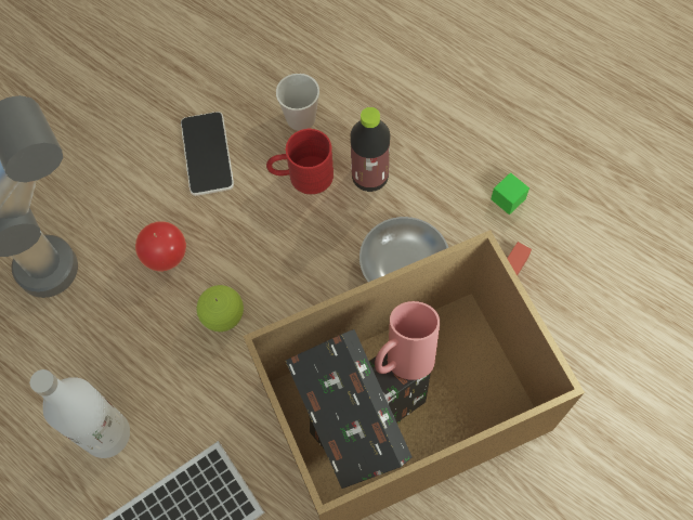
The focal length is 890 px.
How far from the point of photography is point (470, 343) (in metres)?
1.434

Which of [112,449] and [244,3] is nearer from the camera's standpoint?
[112,449]

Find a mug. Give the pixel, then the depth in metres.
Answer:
[306, 154], 1.569 metres

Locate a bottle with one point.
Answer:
(369, 151)

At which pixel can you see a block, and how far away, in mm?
(510, 193), 1495 mm

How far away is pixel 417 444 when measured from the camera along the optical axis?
1.371 metres

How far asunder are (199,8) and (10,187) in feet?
2.178

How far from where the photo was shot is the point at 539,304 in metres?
1.461

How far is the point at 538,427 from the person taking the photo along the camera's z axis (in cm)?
128.0

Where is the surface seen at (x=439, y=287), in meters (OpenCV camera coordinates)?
(0.141, 0.042, 1.369)

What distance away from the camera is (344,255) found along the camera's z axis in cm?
150.4

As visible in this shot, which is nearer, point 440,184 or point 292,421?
point 292,421

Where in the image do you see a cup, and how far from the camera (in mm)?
[298,96], 1599 mm

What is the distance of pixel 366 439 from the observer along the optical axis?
1.156 m

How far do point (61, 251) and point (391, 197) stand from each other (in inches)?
22.29

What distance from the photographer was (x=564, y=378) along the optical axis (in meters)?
1.201

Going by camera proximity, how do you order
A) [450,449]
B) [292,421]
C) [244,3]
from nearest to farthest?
1. [450,449]
2. [292,421]
3. [244,3]

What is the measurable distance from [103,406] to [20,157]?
0.363m

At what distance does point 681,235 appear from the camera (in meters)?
1.504

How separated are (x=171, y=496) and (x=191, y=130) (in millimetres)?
645

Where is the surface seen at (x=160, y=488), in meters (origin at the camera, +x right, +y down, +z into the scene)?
(-0.280, 0.344, 1.339)
